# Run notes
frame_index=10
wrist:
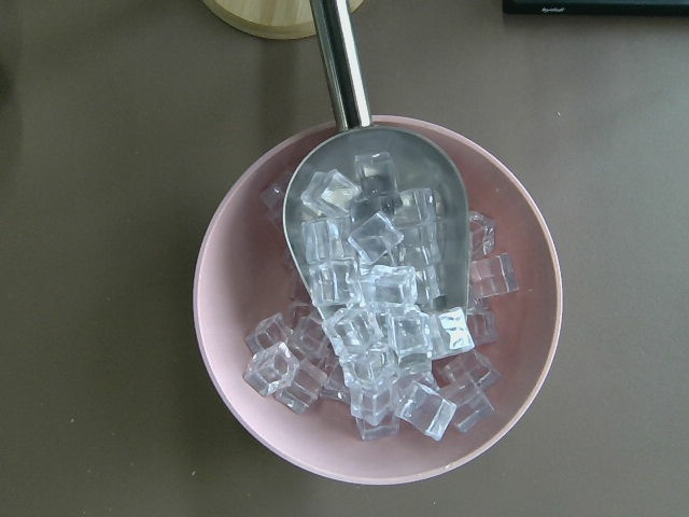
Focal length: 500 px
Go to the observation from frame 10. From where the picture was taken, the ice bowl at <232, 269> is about 30 cm away.
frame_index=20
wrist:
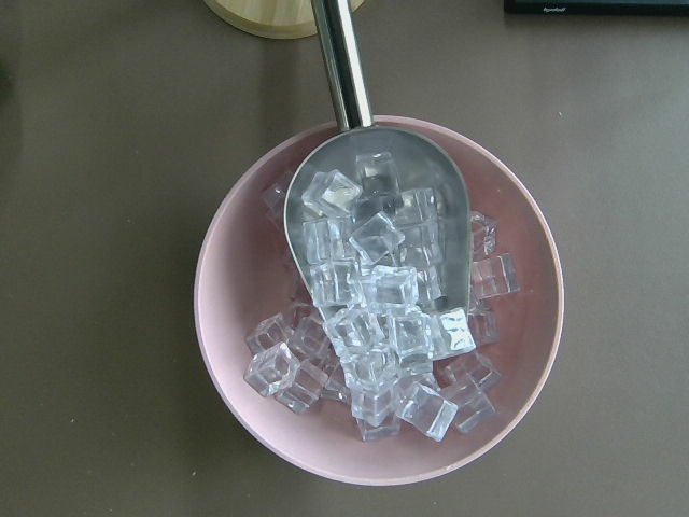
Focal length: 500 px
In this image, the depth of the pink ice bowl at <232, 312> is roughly 30 cm.
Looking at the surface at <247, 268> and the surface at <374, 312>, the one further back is the surface at <247, 268>.
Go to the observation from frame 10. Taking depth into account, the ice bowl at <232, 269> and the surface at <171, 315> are 10 cm apart.
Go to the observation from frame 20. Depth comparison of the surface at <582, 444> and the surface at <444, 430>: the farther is the surface at <582, 444>.
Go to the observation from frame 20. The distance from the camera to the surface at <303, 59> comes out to 37 cm.
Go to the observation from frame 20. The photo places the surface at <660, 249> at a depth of 36 cm.
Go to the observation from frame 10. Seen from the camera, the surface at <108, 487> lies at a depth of 36 cm.
